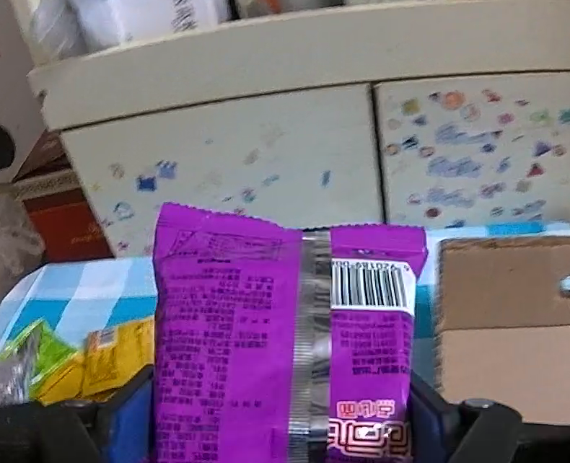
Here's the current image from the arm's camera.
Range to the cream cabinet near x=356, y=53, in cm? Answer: I'd say 37.3 cm.
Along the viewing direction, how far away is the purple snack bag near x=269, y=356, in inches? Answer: About 4.7 in.
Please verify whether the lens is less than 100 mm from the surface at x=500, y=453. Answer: yes
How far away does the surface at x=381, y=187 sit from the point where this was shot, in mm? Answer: About 449 mm from the camera.
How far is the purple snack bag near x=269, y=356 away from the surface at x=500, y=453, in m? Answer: About 0.059 m, straight-line.
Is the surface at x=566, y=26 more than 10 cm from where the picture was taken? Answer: yes
